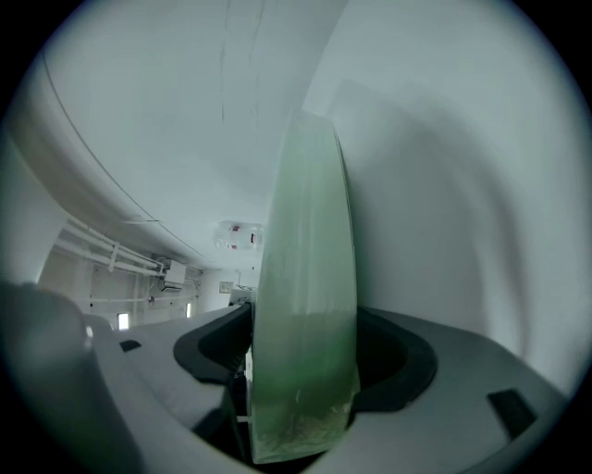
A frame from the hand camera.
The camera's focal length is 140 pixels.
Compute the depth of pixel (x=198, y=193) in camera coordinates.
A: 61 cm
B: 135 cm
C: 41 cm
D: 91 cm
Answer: D
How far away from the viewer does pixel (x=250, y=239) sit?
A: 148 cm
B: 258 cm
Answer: A
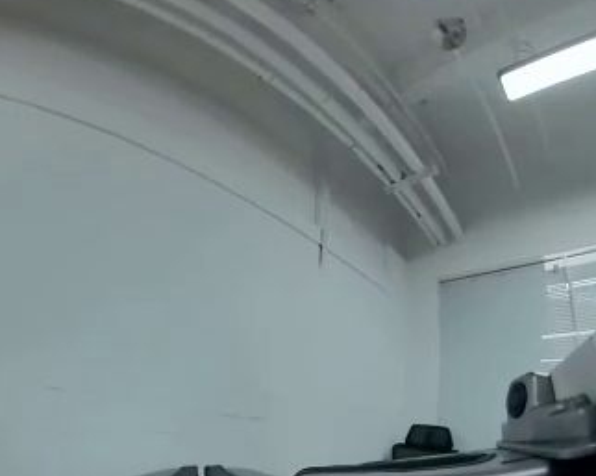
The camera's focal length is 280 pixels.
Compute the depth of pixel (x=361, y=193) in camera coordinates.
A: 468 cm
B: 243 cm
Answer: B
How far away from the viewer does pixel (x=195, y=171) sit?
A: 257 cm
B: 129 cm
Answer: B
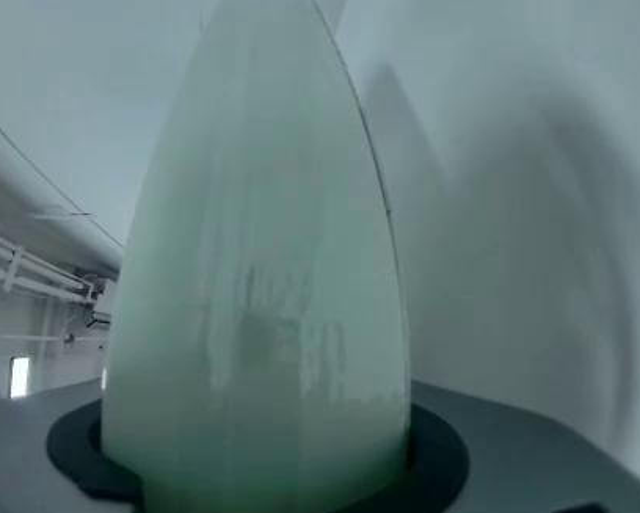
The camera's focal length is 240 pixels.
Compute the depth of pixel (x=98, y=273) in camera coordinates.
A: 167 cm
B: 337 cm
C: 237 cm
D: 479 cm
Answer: C
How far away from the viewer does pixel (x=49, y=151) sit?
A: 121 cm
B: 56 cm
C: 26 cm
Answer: B
